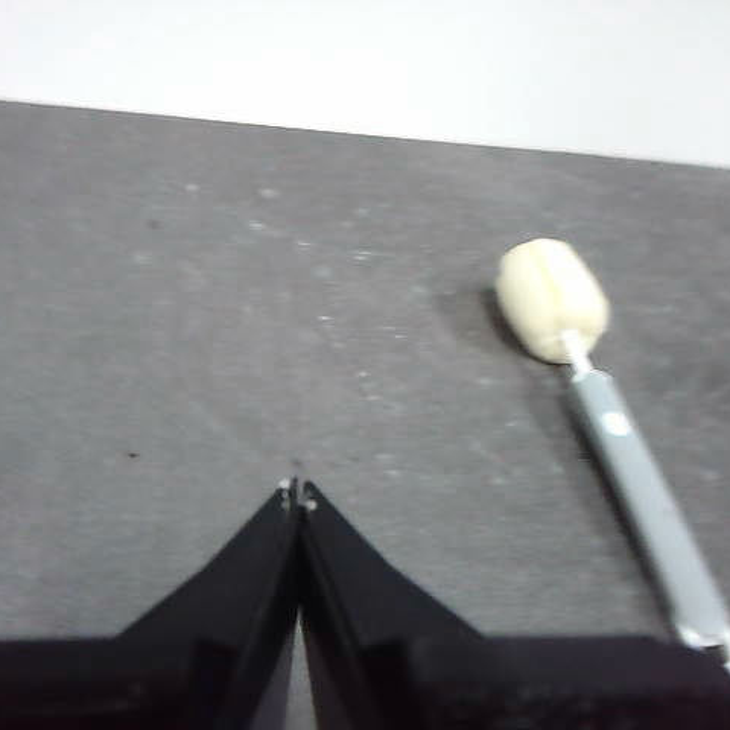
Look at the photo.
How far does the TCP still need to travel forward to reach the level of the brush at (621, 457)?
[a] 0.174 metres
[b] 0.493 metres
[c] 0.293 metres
a
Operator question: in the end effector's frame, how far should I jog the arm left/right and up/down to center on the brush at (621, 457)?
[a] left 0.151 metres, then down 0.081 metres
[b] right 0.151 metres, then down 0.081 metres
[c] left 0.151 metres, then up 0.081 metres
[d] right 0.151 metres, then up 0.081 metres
b
